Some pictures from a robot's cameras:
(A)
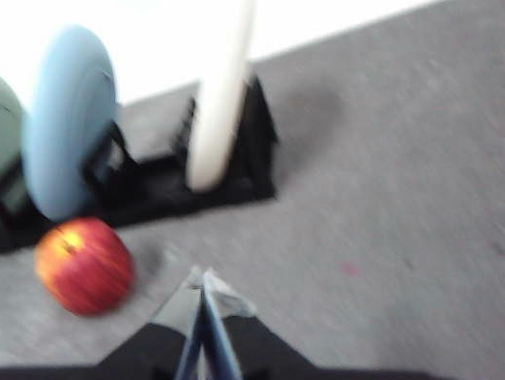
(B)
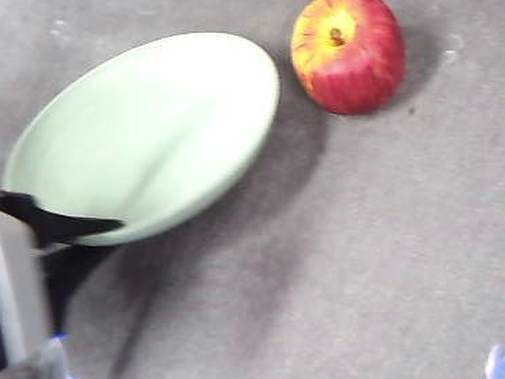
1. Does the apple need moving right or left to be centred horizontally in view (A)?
Right.
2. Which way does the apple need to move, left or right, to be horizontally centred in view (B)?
Left.
